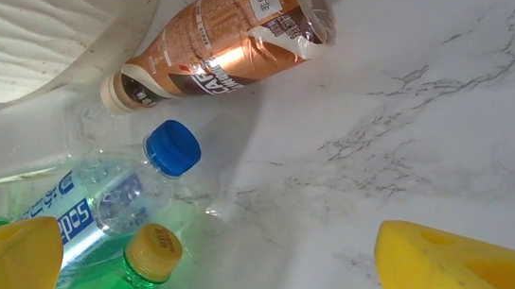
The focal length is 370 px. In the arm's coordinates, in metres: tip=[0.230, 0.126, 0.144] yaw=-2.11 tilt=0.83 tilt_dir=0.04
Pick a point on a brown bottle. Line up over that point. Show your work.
Brown bottle: pixel (226, 31)
Where the gripper would land: (343, 209)
Error right in the picture ≈ -0.038 m
Error up in the picture ≈ 0.090 m
Picture right, in the arm's axes = (cos(yaw), sin(yaw)) = (cos(-2.11), sin(-2.11)) = (-0.513, -0.858)
Picture up, in the arm's axes = (-sin(yaw), cos(yaw)) = (0.858, -0.513)
Move = error right × picture right + error up × picture up = -0.038 × (-0.513, -0.858) + 0.090 × (0.858, -0.513) = (0.097, -0.014) m
Goal = tip + move = (0.230, 0.126) + (0.097, -0.014) = (0.327, 0.112) m
Distance to move = √(0.097² + (-0.014)²) = 0.098 m
Lined up before moving (within 0.02 m)? 0.098 ≥ 0.02, so no
